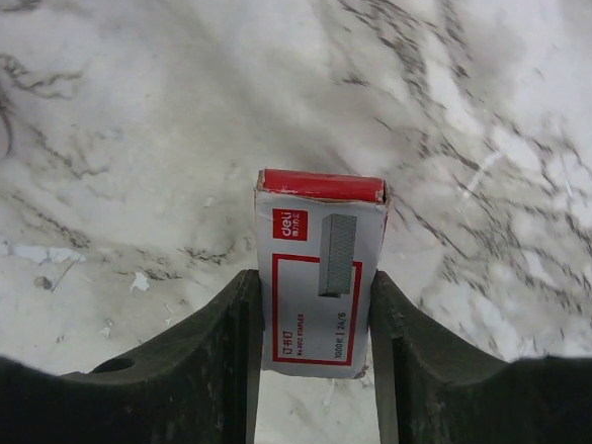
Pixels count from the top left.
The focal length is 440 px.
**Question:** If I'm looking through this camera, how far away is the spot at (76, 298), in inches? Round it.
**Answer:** 7 inches.

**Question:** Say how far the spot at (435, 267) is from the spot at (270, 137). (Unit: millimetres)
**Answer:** 80 millimetres.

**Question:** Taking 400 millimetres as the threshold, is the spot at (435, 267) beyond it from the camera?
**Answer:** No.

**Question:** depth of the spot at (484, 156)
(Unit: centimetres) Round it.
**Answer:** 15 centimetres.

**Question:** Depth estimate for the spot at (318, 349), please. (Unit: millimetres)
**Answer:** 145 millimetres.

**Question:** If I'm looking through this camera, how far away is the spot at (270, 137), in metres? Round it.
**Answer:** 0.16 metres.

